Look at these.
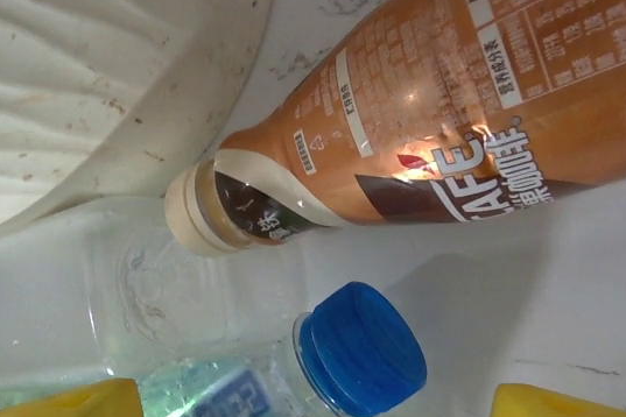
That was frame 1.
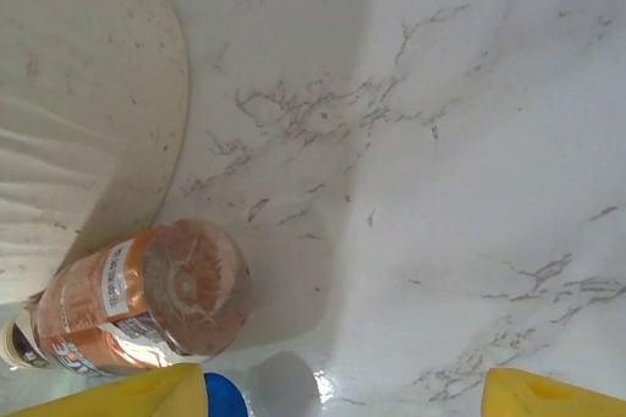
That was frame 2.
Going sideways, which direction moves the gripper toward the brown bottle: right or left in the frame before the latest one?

right

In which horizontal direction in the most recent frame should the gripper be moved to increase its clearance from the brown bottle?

right

